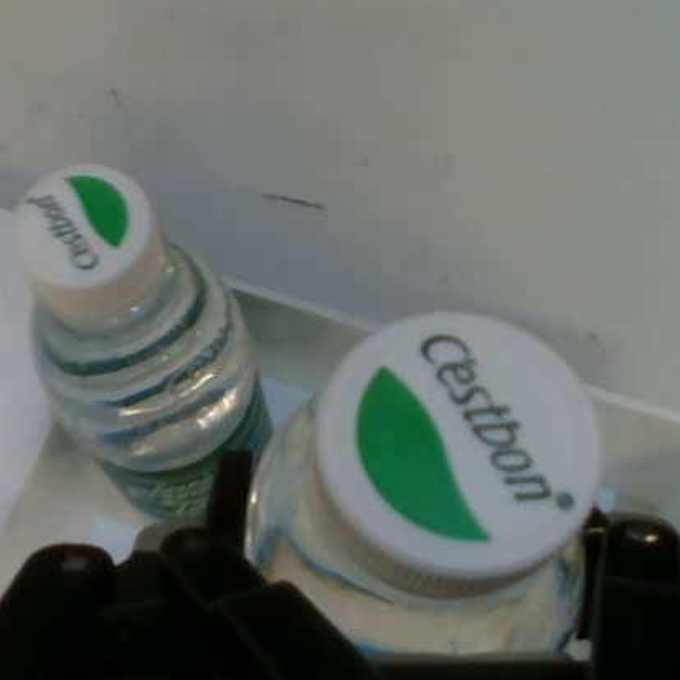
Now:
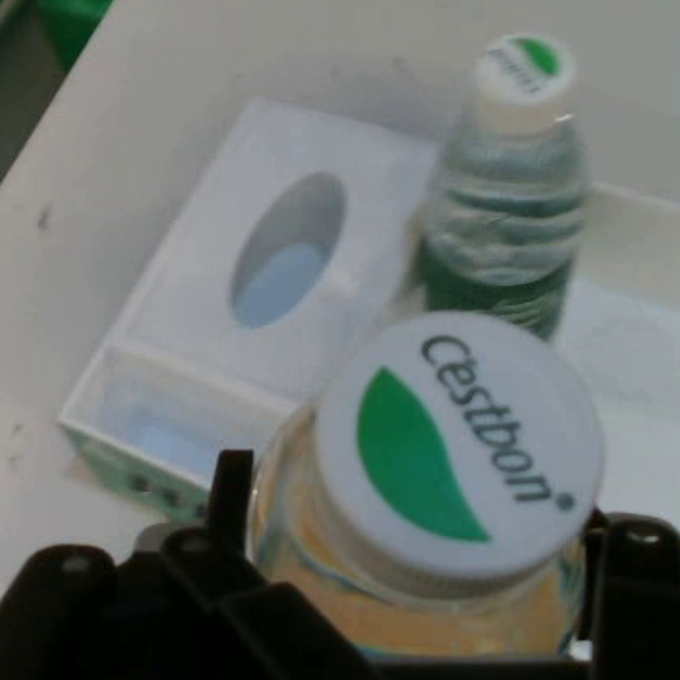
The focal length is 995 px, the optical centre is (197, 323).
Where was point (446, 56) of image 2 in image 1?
[170, 84]
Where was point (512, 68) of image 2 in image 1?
[63, 228]
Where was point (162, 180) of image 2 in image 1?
out of view
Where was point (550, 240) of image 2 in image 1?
[198, 419]
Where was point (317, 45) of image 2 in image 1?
[19, 72]
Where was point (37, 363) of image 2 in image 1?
out of view
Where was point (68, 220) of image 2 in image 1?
out of view
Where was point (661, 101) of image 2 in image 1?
[418, 136]
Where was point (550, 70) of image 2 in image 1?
[116, 230]
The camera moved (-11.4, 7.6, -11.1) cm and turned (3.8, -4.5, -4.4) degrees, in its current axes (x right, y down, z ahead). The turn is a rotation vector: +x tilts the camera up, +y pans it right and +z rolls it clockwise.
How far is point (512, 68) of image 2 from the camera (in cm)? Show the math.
In image 1: (63, 228)
Lens distortion: small
Corrected for the turn = (63, 228) rotated by (-3.8, 4.5, 4.4) degrees = (147, 288)
Shift in x = 147 − 512 = -365 px
Pixels from centre = 147 − 197 = -50 px
Depth = (focal length × move right − pixels from centre × move ahead) / shift = (995 × (-11.4) − (-50) × (-11.1)) / (-365) = (-11343 − 555) / (-365) = -11898 / (-365) = 32.6 cm
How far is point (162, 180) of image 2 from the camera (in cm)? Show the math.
In image 1: out of view, so can't triangulate
Estimated depth ≈ 59.1 cm
